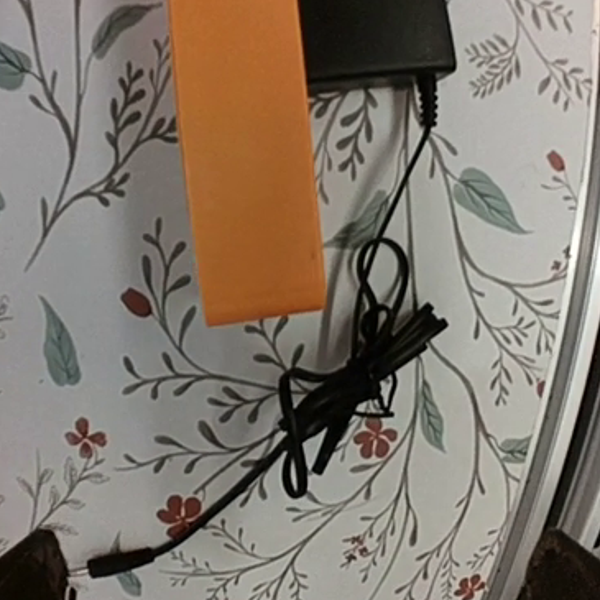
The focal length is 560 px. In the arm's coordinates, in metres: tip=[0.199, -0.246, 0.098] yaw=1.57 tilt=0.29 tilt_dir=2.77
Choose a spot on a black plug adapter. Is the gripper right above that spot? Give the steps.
Black plug adapter: pixel (375, 25)
Going straight down, the gripper lands at: (266, 390)
Gap right in the picture ≈ 0.031 m
Gap up in the picture ≈ 0.117 m
Picture right, in the arm's axes = (cos(yaw), sin(yaw)) = (cos(1.57), sin(1.57)) = (0.001, 1.000)
Picture up, in the arm's axes = (-sin(yaw), cos(yaw)) = (-1.000, 0.001)
Move = gap right × picture right + gap up × picture up = 0.031 × (0.001, 1.000) + 0.117 × (-1.000, 0.001) = (-0.117, 0.031) m
Target = tip + move = (0.199, -0.246) + (-0.117, 0.031) = (0.082, -0.215) m
Distance to move = √((-0.117)² + 0.031²) = 0.121 m
Lined up (within 0.02 m)? 0.121 ≥ 0.02, so no
